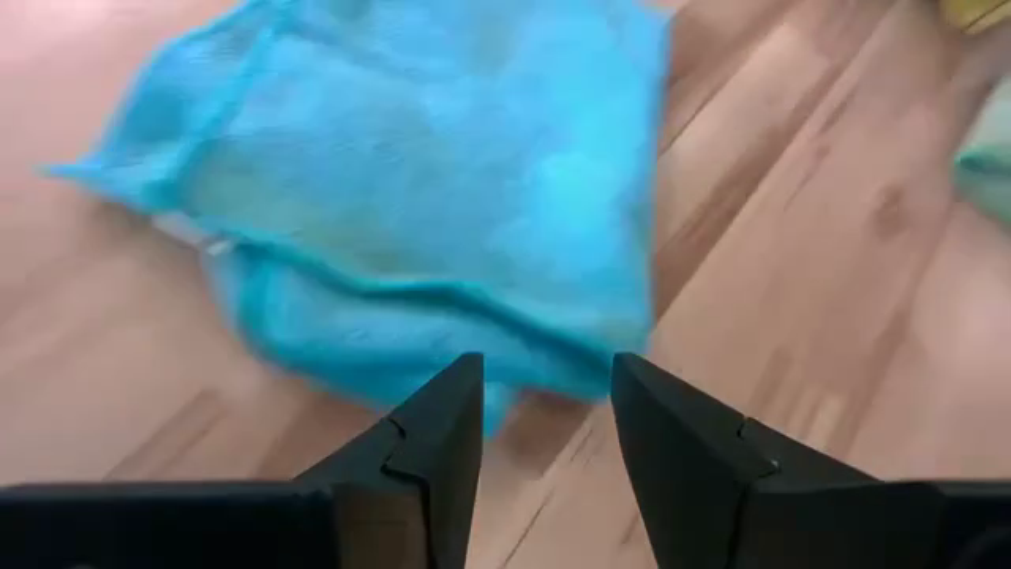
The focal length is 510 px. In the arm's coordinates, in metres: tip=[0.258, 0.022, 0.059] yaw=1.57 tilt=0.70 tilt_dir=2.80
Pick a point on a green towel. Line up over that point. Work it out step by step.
Green towel: at (984, 155)
Where the gripper would land: (482, 405)
Error right in the picture: about 0.270 m
Error up in the picture: about 0.133 m
Picture right, in the arm's axes = (cos(yaw), sin(yaw)) = (cos(1.57), sin(1.57)) = (0.001, 1.000)
Picture up, in the arm's axes = (-sin(yaw), cos(yaw)) = (-1.000, 0.001)
Move = error right * picture right + error up * picture up = 0.270 * (0.001, 1.000) + 0.133 * (-1.000, 0.001) = (-0.133, 0.270) m
Target = tip + move = (0.258, 0.022) + (-0.133, 0.270) = (0.125, 0.292) m
Length of the move = sqrt((-0.133)^2 + 0.270^2) = 0.301 m
Lined up before the move (within 0.02 m)? 0.301 >= 0.02, so no
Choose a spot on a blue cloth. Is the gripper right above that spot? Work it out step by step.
Blue cloth: at (405, 141)
Where the gripper would land: (482, 405)
Error right in the picture: about -0.032 m
Error up in the picture: about 0.096 m
Picture right, in the arm's axes = (cos(yaw), sin(yaw)) = (cos(1.57), sin(1.57)) = (0.001, 1.000)
Picture up, in the arm's axes = (-sin(yaw), cos(yaw)) = (-1.000, 0.001)
Move = error right * picture right + error up * picture up = -0.032 * (0.001, 1.000) + 0.096 * (-1.000, 0.001) = (-0.096, -0.032) m
Target = tip + move = (0.258, 0.022) + (-0.096, -0.032) = (0.162, -0.010) m
Length of the move = sqrt((-0.096)^2 + (-0.032)^2) = 0.101 m
Lined up (within 0.02 m)? 0.101 >= 0.02, so no
